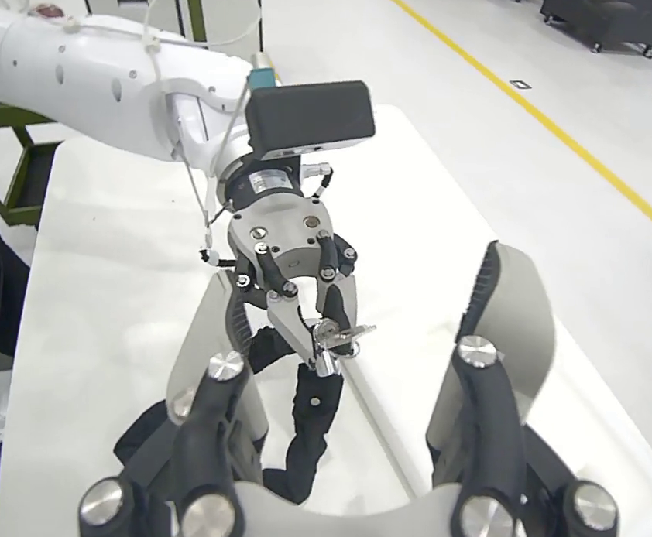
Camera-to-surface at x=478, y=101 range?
About 2138 mm.
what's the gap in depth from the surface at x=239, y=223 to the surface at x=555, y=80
About 2207 mm.
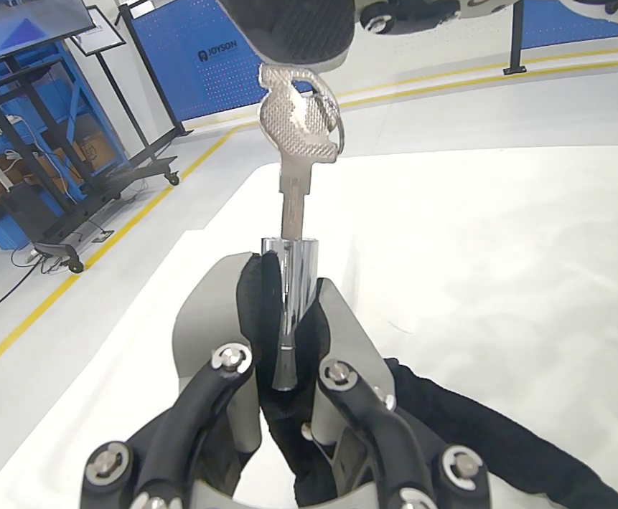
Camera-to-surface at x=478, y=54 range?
About 2594 mm.
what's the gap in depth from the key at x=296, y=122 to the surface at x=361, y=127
About 2338 mm.
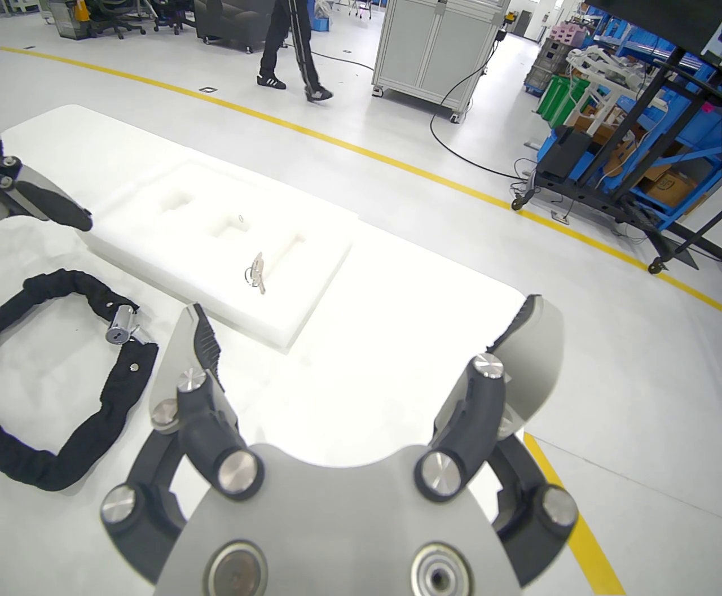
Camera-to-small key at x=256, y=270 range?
About 260 mm.
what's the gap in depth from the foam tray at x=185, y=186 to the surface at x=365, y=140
About 1641 mm.
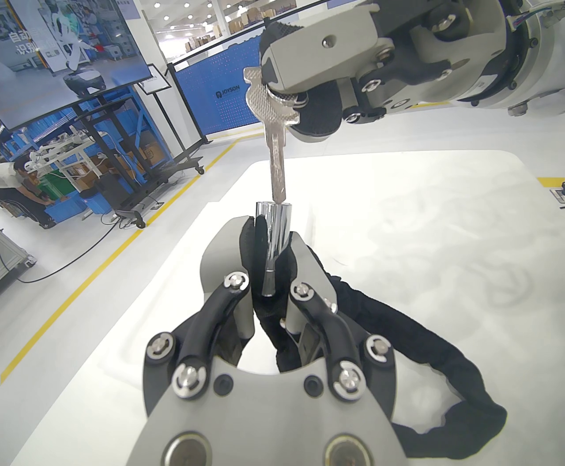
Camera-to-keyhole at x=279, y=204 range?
About 111 mm.
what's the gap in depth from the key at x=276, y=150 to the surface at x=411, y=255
About 169 mm.
